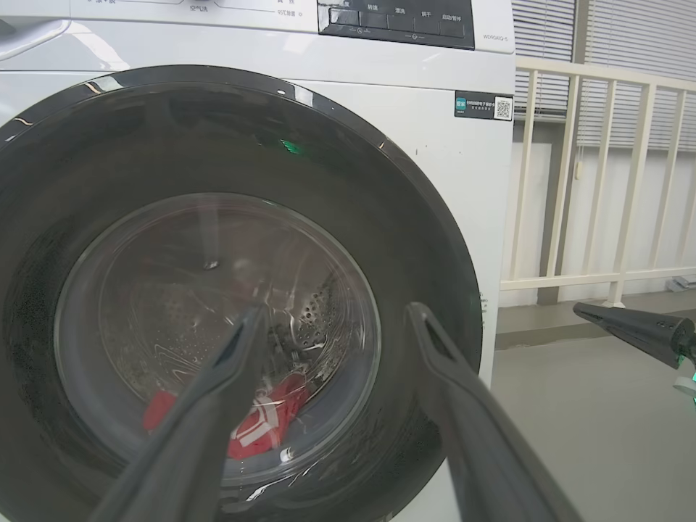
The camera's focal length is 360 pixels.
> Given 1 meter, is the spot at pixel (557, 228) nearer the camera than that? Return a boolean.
False
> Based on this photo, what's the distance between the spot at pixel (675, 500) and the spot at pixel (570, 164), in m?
1.262 meters
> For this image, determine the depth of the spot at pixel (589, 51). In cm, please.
147.4 centimeters
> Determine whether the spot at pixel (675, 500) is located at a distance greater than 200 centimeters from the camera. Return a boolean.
False
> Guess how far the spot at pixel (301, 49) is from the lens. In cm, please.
30.7 centimeters
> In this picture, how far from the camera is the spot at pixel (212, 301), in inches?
14.8 inches
